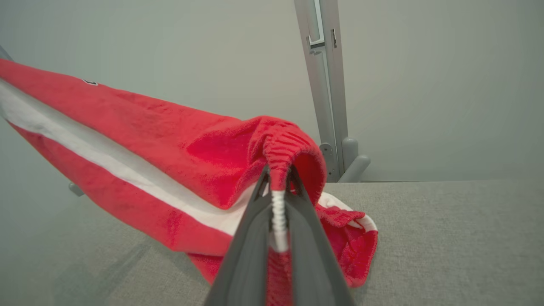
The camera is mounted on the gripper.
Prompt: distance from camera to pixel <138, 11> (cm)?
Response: 41.4 cm

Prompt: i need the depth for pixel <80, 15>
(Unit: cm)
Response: 45.8 cm

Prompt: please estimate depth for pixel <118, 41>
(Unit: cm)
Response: 46.7 cm

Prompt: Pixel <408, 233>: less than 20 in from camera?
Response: Yes

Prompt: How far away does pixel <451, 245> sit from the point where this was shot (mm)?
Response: 189 mm

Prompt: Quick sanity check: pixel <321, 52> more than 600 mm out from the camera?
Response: No

